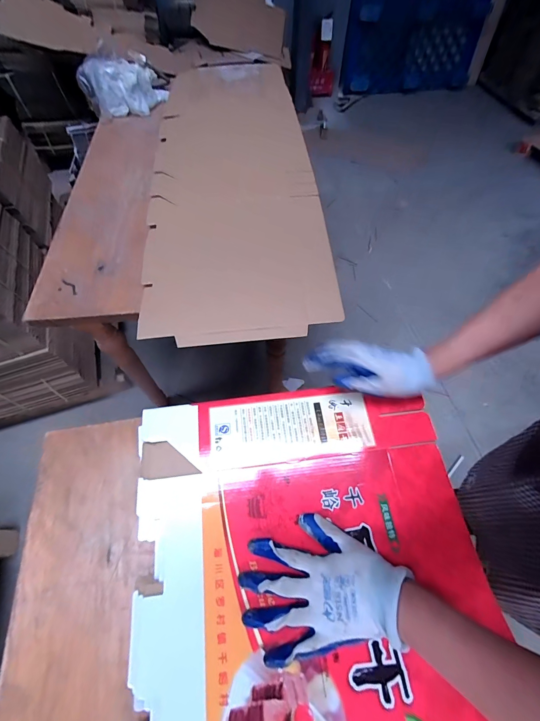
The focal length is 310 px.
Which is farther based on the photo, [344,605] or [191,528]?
[191,528]

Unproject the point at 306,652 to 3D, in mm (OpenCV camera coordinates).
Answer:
(38, 310, 331)

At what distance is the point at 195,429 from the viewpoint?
452 millimetres

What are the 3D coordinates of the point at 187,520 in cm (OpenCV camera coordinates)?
(-10.8, 20.9, 40.7)

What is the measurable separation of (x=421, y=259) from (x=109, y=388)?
1832mm

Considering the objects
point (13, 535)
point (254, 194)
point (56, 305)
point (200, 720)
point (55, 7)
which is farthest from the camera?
point (55, 7)

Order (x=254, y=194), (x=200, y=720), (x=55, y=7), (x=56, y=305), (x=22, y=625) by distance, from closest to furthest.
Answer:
(x=200, y=720) < (x=22, y=625) < (x=56, y=305) < (x=254, y=194) < (x=55, y=7)

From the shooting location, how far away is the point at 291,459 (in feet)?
1.454

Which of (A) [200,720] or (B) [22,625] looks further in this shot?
(B) [22,625]

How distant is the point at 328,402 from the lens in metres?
0.475

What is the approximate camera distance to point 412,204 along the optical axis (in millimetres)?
2109

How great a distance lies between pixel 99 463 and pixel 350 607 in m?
0.400

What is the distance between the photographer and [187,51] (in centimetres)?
189.6

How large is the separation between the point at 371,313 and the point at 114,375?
1.262m

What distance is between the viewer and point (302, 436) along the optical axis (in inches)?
18.00

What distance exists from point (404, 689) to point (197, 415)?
1.286ft

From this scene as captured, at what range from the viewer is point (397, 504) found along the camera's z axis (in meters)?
0.416

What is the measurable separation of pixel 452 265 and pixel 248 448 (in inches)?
75.31

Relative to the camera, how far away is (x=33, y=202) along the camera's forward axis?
1.221m

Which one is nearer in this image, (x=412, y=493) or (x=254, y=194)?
(x=412, y=493)

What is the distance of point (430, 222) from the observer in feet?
6.697

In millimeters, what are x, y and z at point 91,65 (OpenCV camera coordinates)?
(-567, -938, 986)

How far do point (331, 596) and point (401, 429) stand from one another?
0.235 m
